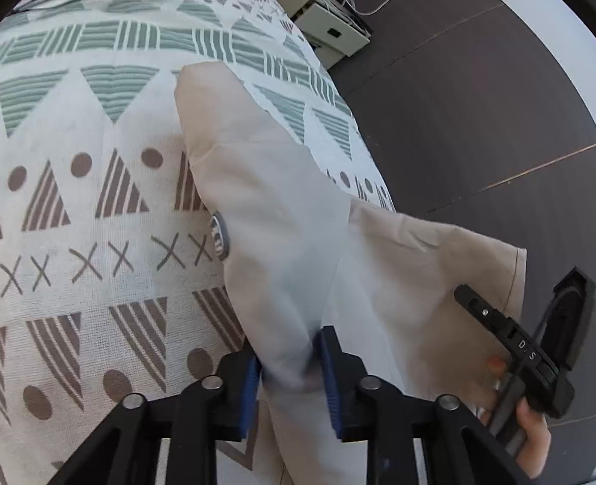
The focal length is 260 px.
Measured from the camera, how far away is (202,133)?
0.11m

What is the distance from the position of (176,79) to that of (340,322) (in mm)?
211

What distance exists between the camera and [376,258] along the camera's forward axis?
178 millimetres

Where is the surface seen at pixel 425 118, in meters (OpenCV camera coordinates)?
(0.499, -0.492, 0.869)

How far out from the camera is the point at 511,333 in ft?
0.46

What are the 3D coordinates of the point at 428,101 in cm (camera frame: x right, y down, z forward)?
(51.2, -56.2, 84.1)

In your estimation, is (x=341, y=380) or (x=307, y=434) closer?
(x=341, y=380)

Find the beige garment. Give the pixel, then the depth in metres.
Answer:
(272, 215), 0.113 metres

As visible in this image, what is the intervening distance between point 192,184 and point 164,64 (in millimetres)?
122

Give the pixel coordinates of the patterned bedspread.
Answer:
(55, 233)

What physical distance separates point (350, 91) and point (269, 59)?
0.99 m

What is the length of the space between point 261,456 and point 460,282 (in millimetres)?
191

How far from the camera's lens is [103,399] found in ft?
0.25

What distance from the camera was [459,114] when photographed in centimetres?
76.9

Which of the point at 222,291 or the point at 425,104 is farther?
the point at 425,104

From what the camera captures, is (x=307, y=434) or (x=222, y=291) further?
(x=222, y=291)

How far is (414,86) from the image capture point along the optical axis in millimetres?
862

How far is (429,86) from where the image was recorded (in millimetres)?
819

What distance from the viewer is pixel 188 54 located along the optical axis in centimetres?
18.0
